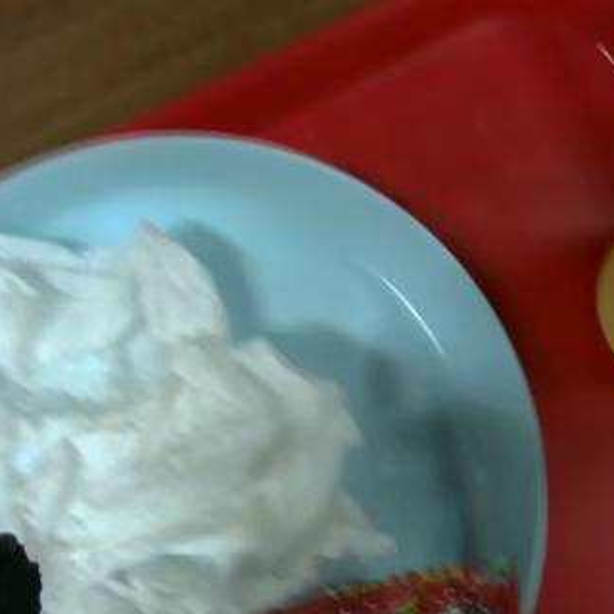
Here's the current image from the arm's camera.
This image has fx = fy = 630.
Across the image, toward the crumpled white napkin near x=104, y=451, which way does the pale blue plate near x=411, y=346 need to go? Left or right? left
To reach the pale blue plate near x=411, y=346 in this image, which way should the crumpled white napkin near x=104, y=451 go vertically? up
